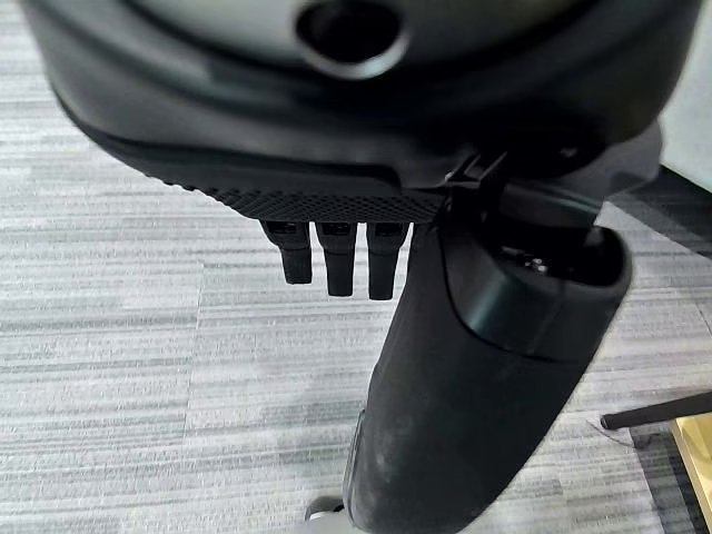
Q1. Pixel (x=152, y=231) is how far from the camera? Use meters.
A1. 0.605 meters

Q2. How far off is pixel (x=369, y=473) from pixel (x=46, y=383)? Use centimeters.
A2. 62.6 centimeters

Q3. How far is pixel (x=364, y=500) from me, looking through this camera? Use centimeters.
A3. 8.3 centimeters

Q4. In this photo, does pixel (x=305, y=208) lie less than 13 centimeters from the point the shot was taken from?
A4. yep

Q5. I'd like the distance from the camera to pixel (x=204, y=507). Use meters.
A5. 0.439 meters

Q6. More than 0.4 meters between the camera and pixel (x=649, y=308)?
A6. yep

